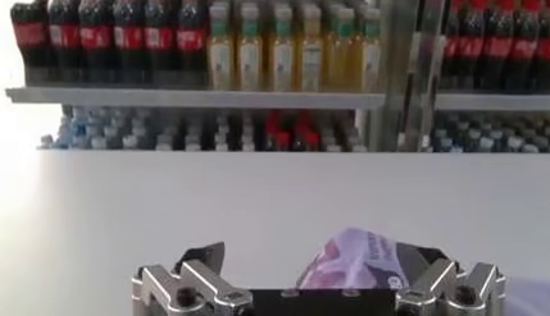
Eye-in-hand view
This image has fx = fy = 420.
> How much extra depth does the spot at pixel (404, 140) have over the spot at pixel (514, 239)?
626 millimeters.
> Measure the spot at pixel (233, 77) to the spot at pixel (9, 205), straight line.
685 millimeters.
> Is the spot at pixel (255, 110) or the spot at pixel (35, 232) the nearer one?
The spot at pixel (35, 232).
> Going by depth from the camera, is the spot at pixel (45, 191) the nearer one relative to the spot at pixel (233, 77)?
Yes.
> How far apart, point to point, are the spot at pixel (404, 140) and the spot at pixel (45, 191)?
788 millimeters.
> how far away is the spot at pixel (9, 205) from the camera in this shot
397 millimeters.
